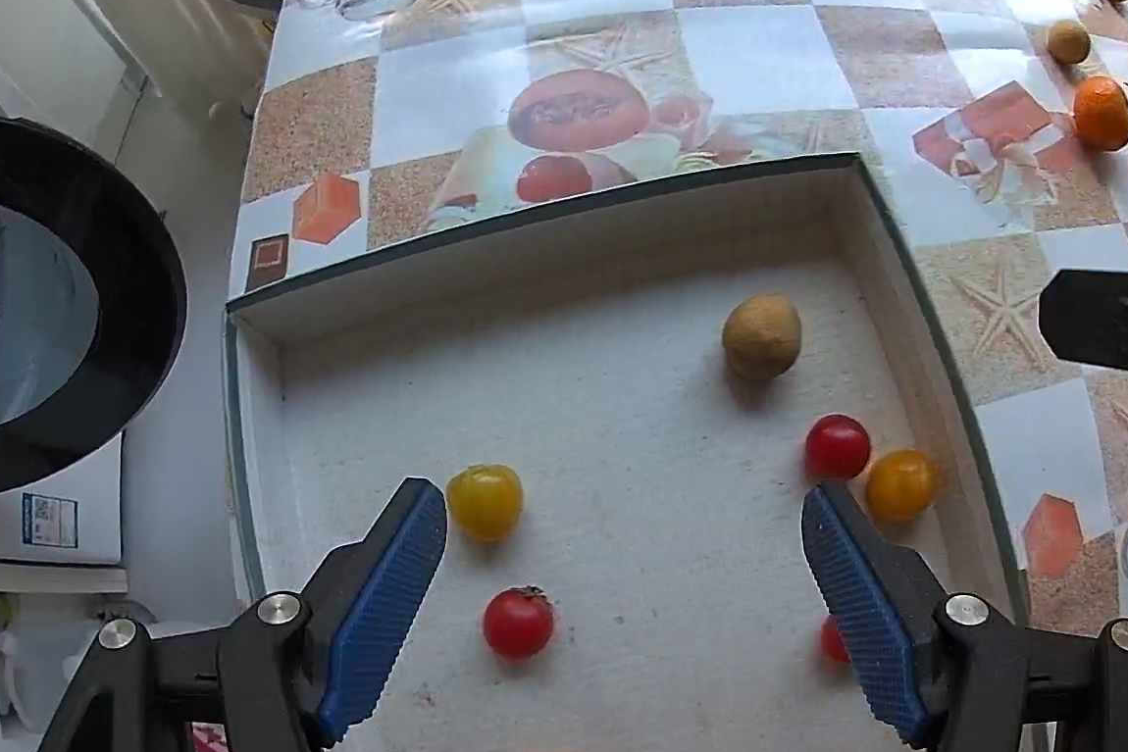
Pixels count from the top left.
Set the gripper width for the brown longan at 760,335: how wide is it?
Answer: roughly 0.026 meters
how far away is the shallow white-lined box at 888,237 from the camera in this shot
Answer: roughly 0.173 meters
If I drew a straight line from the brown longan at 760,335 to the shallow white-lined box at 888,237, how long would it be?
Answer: roughly 0.052 meters
